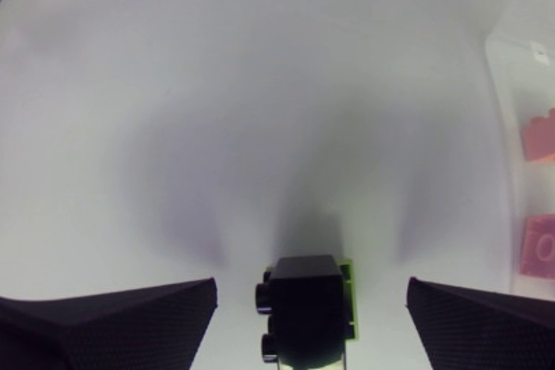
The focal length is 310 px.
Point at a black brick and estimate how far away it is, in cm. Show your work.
Position in the image: (305, 318)
Edges: (269, 321), (352, 315)
Size in the image = √((352 − 269)² + (321 − 315)²) = 83 px
True size ≈ 2.2 cm
Distance from the camera = focal length × true size / size in the image = 310 × 2.2 / 83 = 8.2 cm
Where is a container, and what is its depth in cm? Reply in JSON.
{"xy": [509, 56], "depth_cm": 14.8}
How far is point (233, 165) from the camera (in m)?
0.14
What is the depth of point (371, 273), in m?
0.13
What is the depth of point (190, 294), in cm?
8.3
